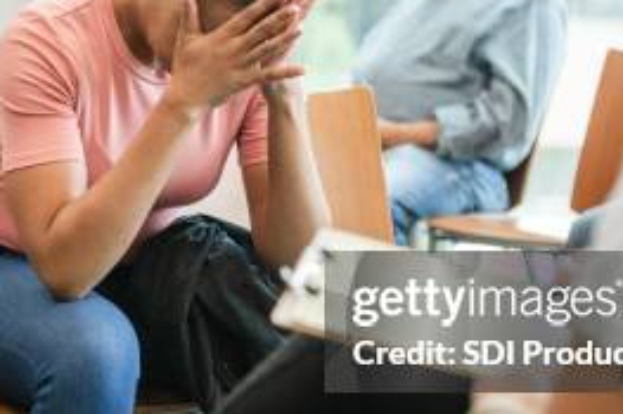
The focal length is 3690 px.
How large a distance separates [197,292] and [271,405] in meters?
1.43

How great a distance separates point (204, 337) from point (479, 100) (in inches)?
131

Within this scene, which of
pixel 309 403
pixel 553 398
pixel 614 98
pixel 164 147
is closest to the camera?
pixel 553 398

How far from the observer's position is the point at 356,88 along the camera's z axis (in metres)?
5.74

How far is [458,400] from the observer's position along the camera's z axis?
325 centimetres

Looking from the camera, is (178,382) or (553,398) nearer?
(553,398)

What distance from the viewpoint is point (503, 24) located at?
7995 millimetres

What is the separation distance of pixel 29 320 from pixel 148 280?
0.25 meters

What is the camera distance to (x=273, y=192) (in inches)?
187

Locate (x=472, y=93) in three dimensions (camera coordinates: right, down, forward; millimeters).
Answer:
(351, -248, 8066)

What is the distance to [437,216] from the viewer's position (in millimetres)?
7847

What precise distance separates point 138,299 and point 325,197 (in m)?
0.69

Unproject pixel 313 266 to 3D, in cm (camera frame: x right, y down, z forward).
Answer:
(0, 5, 321)

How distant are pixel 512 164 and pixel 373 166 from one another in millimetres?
2355

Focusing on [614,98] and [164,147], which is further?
[614,98]

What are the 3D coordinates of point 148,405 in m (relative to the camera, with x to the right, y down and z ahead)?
(-0.21, 0.26, 4.73)

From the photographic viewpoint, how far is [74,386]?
4271 millimetres

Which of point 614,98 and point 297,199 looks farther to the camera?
point 614,98

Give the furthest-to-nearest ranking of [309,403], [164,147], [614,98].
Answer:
[614,98], [164,147], [309,403]

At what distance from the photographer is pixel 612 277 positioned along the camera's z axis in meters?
2.47

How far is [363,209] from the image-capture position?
5.62m

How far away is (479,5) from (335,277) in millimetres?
4907

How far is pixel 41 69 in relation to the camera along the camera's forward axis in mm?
4530
